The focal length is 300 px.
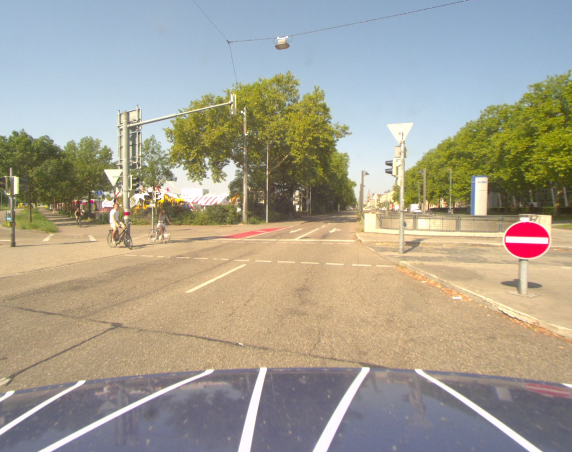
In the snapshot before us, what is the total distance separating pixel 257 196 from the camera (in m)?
33.7

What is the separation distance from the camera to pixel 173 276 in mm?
7679

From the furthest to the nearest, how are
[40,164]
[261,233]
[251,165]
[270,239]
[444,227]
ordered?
[251,165]
[40,164]
[261,233]
[270,239]
[444,227]

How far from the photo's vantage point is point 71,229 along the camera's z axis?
959 inches

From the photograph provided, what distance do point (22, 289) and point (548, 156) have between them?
35.9 meters

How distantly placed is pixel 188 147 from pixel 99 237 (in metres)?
13.7

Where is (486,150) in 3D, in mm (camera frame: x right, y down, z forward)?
(27879, -10695, 44517)

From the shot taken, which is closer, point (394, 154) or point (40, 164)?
point (394, 154)

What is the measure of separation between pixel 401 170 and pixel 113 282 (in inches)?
360

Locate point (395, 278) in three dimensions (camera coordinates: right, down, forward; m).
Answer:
(2.63, 1.27, 7.69)

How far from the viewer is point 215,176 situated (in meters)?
29.8

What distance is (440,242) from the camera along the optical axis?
13.7m

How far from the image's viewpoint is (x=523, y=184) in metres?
40.6

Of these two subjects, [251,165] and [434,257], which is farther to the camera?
[251,165]

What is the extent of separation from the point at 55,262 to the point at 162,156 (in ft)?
64.9

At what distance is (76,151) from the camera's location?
31.0 m

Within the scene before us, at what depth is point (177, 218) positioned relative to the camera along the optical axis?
28.4m

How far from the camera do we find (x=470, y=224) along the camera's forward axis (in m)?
14.5

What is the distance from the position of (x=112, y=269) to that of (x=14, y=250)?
26.3 ft

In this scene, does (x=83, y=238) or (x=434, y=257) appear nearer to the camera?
(x=434, y=257)

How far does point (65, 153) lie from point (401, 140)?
97.5 feet

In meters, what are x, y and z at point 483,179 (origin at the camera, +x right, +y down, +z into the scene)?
(28.25, -6.81, 45.96)

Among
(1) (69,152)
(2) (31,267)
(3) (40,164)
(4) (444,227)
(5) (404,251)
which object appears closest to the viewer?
(2) (31,267)
